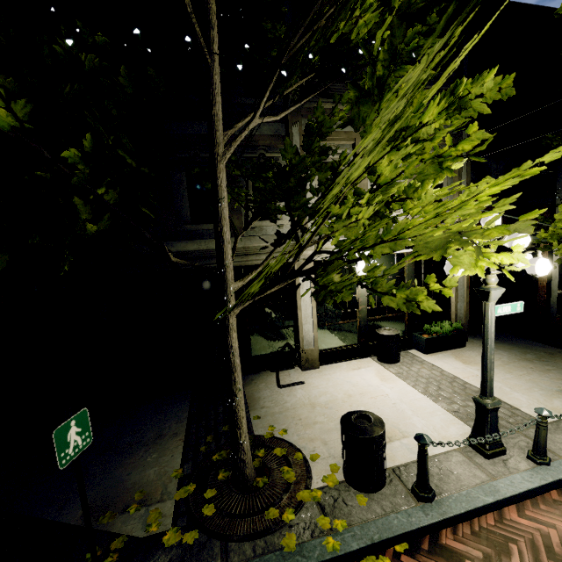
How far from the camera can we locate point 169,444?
16.9 ft

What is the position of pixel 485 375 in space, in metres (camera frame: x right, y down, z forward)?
(3.12, 1.44, 4.30)

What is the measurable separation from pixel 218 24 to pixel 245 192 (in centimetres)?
463

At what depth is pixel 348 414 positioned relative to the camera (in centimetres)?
419

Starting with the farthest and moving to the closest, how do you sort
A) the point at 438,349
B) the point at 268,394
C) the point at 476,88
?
the point at 438,349 > the point at 268,394 > the point at 476,88

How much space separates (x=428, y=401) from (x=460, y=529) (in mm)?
2616

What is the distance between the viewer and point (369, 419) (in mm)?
4027

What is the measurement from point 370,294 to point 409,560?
3.05 meters

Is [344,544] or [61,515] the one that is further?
[61,515]

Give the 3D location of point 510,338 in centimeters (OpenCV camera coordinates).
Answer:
(725, 182, 887)

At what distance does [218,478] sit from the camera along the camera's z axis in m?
4.26

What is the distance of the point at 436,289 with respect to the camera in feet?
8.99

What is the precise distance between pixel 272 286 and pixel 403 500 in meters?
3.35

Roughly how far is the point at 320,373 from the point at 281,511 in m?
3.97

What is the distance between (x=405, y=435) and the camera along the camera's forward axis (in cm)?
494

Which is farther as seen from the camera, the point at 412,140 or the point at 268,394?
the point at 268,394

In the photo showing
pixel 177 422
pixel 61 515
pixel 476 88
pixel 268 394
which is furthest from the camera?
pixel 268 394

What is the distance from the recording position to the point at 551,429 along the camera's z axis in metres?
4.80

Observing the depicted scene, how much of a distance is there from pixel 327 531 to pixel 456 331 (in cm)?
720

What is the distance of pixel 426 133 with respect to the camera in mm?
2361

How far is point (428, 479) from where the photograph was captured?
3697 mm

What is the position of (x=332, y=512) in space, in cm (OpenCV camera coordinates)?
(66, 299, 364)

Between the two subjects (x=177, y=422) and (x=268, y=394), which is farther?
(x=268, y=394)
